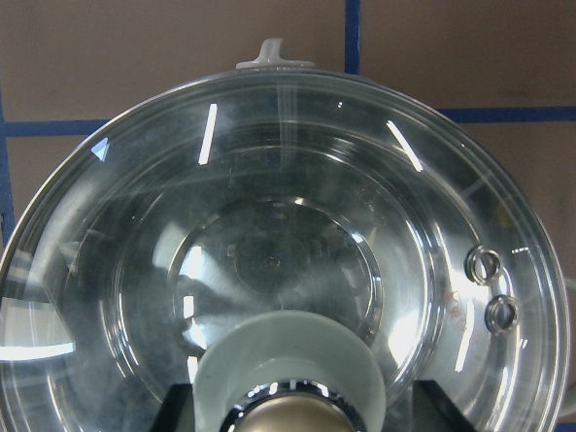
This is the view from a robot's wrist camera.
Q1. my fingertips and the cream-gold knob at <294, 429>, less than 0.07 m apart? (yes/no)
A1. Yes

